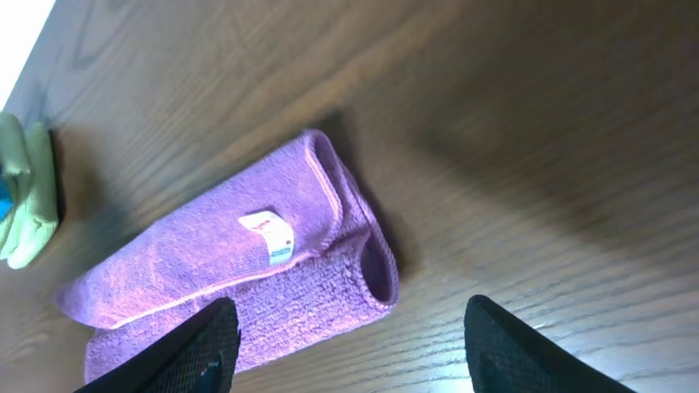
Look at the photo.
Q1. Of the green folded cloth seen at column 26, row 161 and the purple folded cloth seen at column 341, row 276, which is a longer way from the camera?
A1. The green folded cloth.

